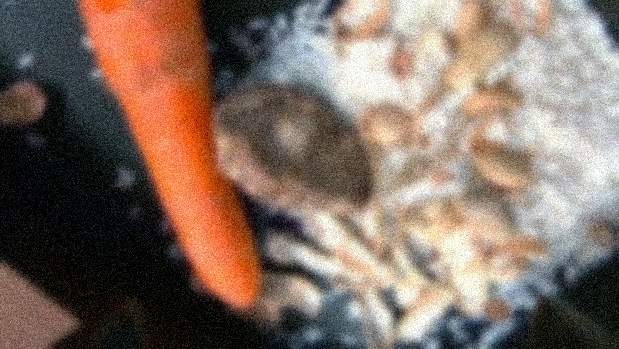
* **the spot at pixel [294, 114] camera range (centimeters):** 17.2
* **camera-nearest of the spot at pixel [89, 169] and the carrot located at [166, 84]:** carrot located at [166, 84]
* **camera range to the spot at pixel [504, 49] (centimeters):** 16.4
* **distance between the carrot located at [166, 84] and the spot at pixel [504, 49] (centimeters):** 10.3
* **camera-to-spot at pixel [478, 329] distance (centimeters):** 21.3
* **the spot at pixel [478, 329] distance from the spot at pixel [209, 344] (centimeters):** 10.2
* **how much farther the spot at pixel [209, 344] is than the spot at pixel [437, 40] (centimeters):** 3.5
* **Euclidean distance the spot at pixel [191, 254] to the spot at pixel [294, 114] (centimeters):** 5.8
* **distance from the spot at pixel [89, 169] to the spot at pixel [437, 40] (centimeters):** 12.7
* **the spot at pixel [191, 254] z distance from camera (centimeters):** 18.4
